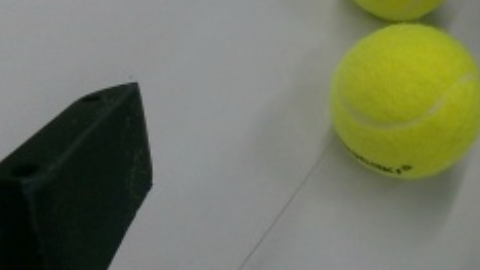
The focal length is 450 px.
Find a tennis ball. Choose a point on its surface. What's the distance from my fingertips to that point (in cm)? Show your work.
Where the fingertips would meet: pixel (324, 126), depth ~ 10.8 cm
Tennis ball: pixel (406, 99), depth ~ 16.9 cm
Ahead = object depth - fingertip depth = 16.9 - 10.8 = 6.1 cm
Right of the fingertips ~ 3.4 cm
Down from the fingertips ~ -1.3 cm
Total distance = sqrt(ahead**2 + right**2 + down**2) = sqrt(6.1**2 + 3.4**2 + (-1.3)**2) = 7.1 cm
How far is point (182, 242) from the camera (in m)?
0.185
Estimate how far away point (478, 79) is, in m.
0.181
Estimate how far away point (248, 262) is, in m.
0.186
